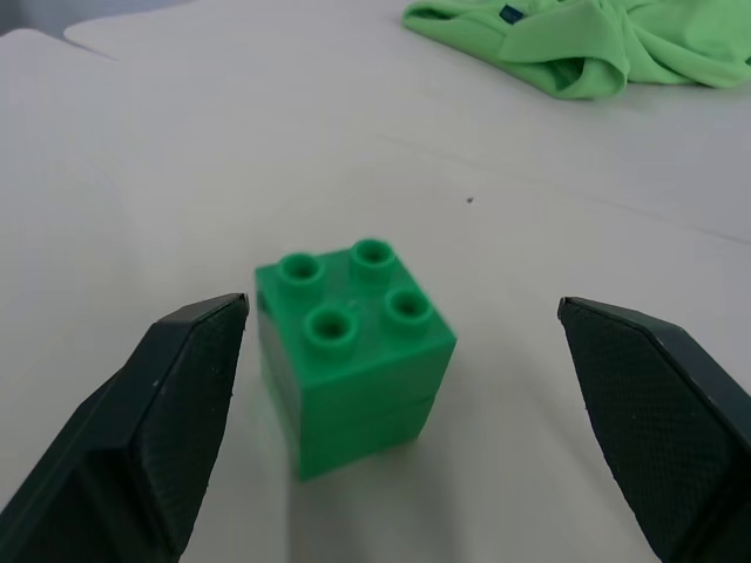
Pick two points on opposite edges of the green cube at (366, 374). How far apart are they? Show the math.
Real size ≈ 4.8 cm
Opposite edges: (328, 253), (390, 447)
Apparent size = √((390 − 328)² + (447 − 253)²) = 204 px
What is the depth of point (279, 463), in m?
0.10
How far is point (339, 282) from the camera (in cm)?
10.0
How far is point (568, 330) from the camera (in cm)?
9.8
